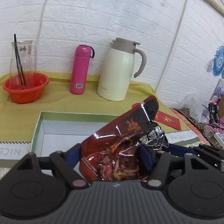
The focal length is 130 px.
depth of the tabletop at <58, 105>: 41.5 cm.
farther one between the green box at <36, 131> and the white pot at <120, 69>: The white pot.
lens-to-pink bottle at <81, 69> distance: 46.5 cm.
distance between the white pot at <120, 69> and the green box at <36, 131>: 37.9 cm.
